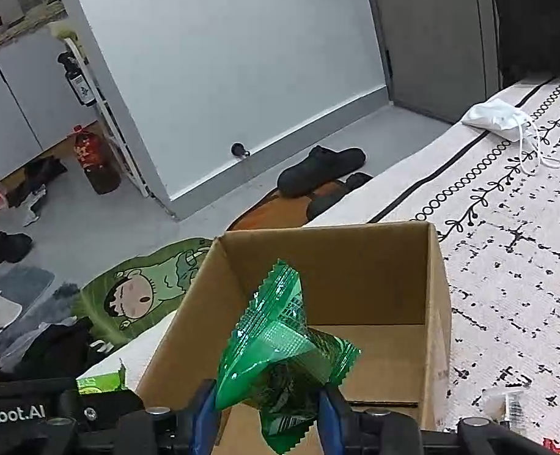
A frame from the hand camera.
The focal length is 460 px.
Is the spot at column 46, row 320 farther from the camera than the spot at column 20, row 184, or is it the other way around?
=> the spot at column 20, row 184
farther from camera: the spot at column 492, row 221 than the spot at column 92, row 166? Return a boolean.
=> false
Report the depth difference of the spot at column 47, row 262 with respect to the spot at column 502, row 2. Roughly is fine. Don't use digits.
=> ninety-one centimetres
